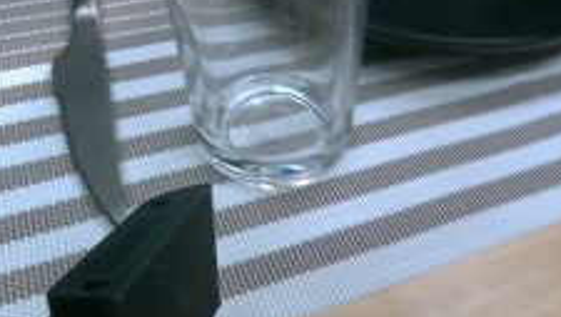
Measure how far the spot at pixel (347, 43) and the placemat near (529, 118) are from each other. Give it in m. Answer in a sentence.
Measured in 3D, the distance from the spot at pixel (347, 43) to the placemat near (529, 118) is 0.103 metres.
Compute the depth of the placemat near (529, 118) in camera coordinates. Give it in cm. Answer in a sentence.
From the viewpoint of this photo, the placemat near (529, 118) is 22.0 centimetres away.
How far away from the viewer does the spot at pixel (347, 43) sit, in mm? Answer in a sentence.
The distance between the lens and the spot at pixel (347, 43) is 165 millimetres.
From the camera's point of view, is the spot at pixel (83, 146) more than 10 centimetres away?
yes
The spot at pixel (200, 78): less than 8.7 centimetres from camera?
no
